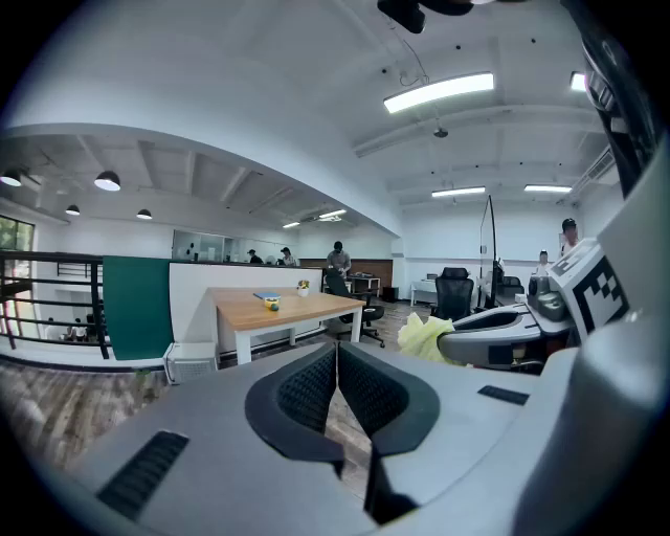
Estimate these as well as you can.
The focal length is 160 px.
What's the distance from my viewpoint to pixel (412, 181)?
Answer: 3.99 m
From the camera, how far is pixel (434, 260)?
Answer: 4.57 m
Camera-to-pixel (436, 209) range?
Answer: 4.58 m
